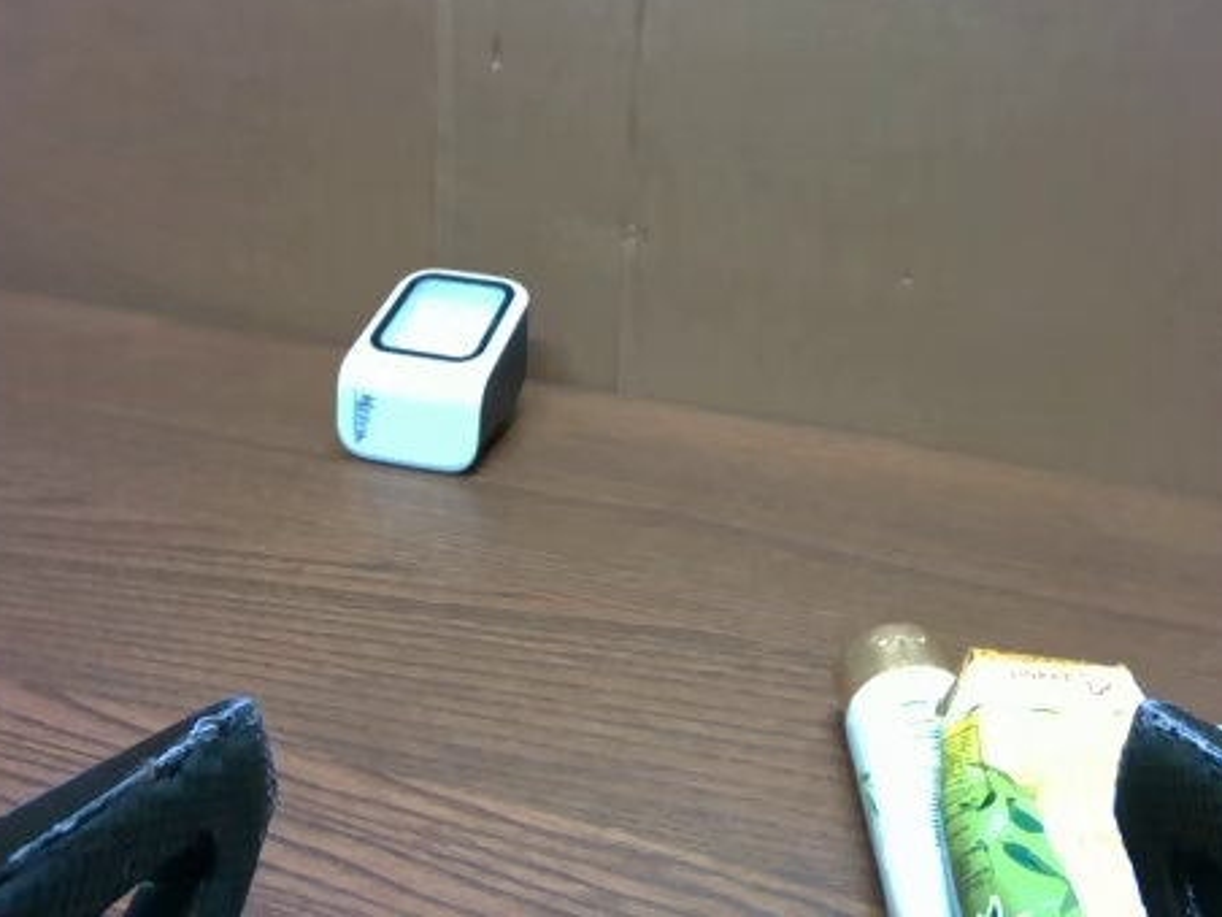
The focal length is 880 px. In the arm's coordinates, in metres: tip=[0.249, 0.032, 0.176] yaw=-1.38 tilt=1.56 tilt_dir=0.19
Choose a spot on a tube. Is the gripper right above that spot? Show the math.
Tube: pixel (893, 674)
Where the gripper would land: below the image
Offset right in the image ~ 0.089 m
Offset up in the image ~ 0.188 m
Image right, in the arm's axes = (cos(yaw), sin(yaw)) = (cos(-1.38), sin(-1.38)) = (0.190, -0.982)
Image up, in the arm's axes = (-sin(yaw), cos(yaw)) = (0.982, 0.190)
Move = offset right * image right + offset up * image up = 0.089 * (0.190, -0.982) + 0.188 * (0.982, 0.190) = (0.202, -0.052) m
New position = tip + move = (0.249, 0.032) + (0.202, -0.052) = (0.451, -0.020) m
Distance to move = sqrt(0.202**2 + (-0.052)**2) = 0.209 m
Lined up (within 0.02 m)? 0.209 >= 0.02, so no
